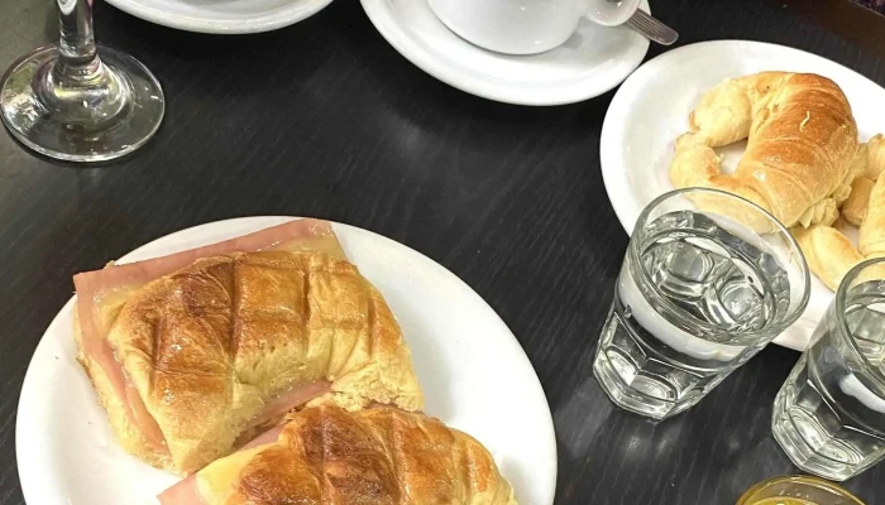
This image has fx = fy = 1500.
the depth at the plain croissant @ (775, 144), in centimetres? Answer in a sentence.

Measured from the camera, the plain croissant @ (775, 144) is 57.8 cm away.

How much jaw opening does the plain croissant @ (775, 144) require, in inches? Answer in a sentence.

The physical width of the plain croissant @ (775, 144) comes out to 2.7 in.

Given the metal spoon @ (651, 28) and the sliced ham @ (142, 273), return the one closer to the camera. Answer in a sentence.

Looking at the metal spoon @ (651, 28) and the sliced ham @ (142, 273), the camera sits closer to the sliced ham.

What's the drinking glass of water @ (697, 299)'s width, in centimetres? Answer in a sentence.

The drinking glass of water @ (697, 299) measures 5.8 cm across.

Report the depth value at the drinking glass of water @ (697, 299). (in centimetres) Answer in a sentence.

The z-distance from the camera to the drinking glass of water @ (697, 299) is 53.1 cm.

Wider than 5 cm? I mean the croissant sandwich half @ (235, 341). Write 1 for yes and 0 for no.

1

